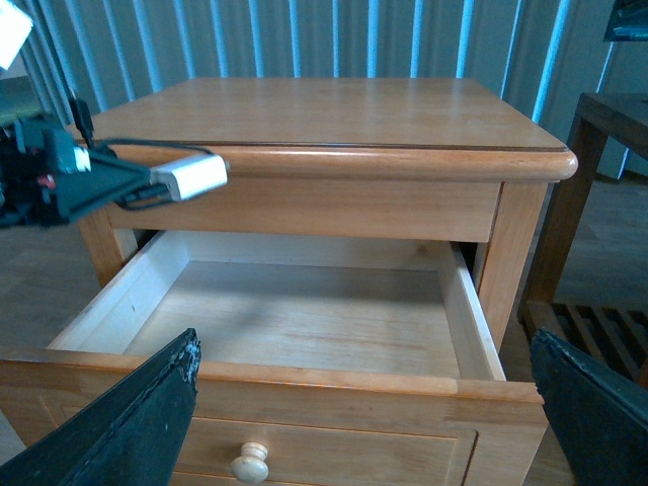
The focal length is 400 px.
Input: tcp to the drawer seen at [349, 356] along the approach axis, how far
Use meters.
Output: 0.215 meters
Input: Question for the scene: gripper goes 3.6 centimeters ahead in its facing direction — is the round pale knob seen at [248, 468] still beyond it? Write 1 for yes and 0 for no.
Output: 1
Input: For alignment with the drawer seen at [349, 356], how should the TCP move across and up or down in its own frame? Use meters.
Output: right 0.016 meters / down 0.223 meters
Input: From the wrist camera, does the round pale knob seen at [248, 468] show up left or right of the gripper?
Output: left
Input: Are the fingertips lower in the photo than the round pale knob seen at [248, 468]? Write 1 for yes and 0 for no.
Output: 0
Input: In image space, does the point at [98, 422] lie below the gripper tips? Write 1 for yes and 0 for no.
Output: 1
